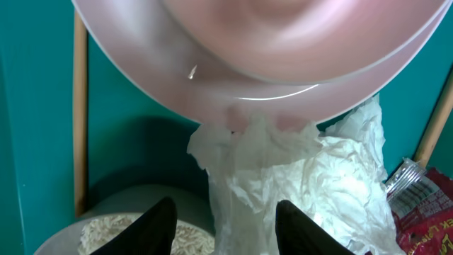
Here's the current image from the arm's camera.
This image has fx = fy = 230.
To be aimed dead at the plate at (x=153, y=52), I should move in my camera view up.
The arm's lateral step to align the jaws with the rice at (x=192, y=241) is 0.022 m left.
The rice at (x=192, y=241) appears at a camera distance of 0.152 m.
To center on the plate at (x=153, y=52), the arm must translate left.
From the hand camera's perspective, the rice at (x=192, y=241) is offset from the gripper centerline by 0.063 m down.
